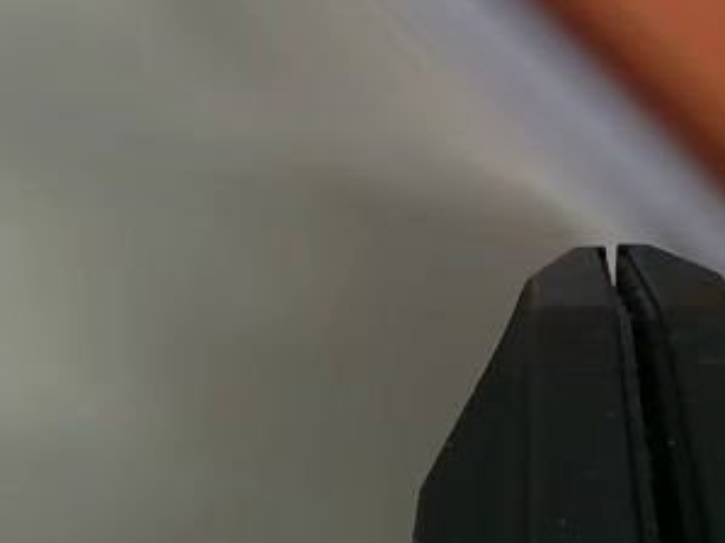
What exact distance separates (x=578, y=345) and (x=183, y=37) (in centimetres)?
7.8

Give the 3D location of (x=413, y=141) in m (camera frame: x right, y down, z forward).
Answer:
(0.007, -0.016, 0.121)

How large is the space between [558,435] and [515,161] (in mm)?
60

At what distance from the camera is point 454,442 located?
6.6cm

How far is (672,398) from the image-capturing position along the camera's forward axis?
6.6 cm

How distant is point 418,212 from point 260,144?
0.022 meters

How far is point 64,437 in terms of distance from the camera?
113mm

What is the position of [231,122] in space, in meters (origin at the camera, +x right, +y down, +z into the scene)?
(-0.016, -0.019, 0.123)

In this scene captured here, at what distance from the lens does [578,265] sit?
3.30 inches

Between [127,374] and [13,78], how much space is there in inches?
1.63

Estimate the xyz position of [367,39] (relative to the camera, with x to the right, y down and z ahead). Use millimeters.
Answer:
(1, -30, 125)

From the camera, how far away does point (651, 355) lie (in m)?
0.070

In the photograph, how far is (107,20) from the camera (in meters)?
0.128

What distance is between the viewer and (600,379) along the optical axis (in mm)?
67

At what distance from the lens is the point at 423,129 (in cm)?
12.1

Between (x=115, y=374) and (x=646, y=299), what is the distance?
2.53 inches

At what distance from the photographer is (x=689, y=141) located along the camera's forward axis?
95mm
